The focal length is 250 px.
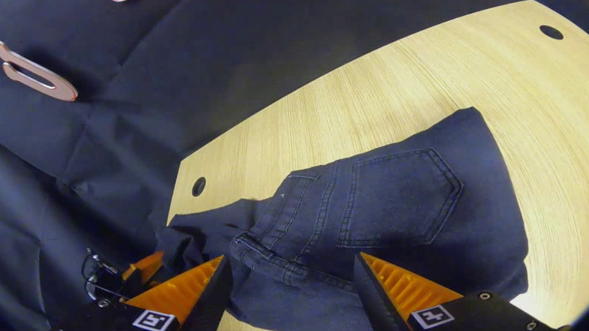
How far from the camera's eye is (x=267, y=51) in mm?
378

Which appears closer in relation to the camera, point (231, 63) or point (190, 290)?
point (190, 290)

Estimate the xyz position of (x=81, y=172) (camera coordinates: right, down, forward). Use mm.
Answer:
(-609, 27, 483)

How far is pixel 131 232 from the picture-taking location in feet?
2.19

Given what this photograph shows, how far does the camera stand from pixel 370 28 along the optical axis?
0.36m

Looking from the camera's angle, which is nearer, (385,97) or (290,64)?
(385,97)

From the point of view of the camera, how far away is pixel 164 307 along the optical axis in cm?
7.6

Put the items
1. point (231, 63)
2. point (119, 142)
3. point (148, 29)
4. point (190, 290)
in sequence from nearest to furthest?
1. point (190, 290)
2. point (148, 29)
3. point (231, 63)
4. point (119, 142)

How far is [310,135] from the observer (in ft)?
1.23

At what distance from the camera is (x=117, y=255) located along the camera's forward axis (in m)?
0.67

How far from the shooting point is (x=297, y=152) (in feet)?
1.22

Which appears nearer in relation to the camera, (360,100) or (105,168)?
(360,100)

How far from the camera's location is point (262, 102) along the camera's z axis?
0.49 metres

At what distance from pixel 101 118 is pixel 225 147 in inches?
12.49

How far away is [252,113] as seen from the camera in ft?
1.69

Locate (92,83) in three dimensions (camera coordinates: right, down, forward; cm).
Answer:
(-40.2, -18.4, 32.3)

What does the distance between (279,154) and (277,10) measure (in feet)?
0.89

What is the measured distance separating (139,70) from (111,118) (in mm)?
172

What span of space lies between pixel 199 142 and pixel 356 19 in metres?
0.47

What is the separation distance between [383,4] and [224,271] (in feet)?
1.55

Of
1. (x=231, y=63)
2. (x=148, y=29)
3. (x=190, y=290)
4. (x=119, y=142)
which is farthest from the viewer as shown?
(x=119, y=142)

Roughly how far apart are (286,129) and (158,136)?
0.33 meters

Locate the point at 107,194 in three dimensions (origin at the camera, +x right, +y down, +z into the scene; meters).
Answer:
(-0.562, 0.105, 0.555)
